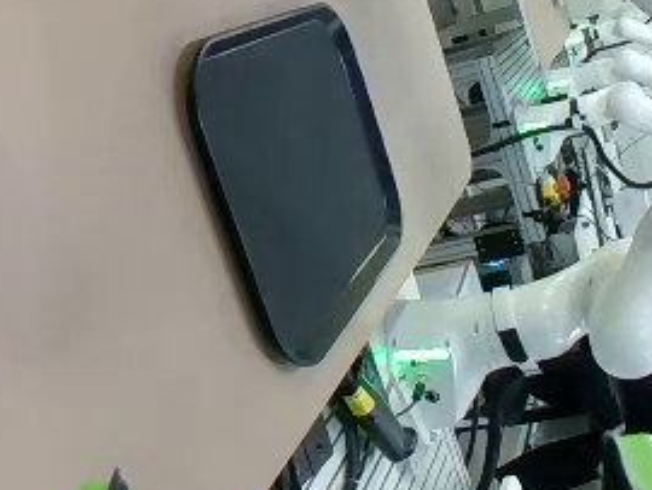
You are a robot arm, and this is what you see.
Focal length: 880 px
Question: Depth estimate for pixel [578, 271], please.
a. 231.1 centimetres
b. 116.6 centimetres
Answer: b.

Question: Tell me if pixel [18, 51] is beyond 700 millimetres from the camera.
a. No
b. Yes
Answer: a.

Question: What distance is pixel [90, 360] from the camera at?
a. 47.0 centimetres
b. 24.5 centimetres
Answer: a.

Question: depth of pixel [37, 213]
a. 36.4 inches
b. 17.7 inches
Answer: b.

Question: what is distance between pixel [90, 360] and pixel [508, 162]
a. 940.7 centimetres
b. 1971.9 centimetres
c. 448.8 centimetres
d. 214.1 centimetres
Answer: d.

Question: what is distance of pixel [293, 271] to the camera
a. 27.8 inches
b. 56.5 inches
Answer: a.

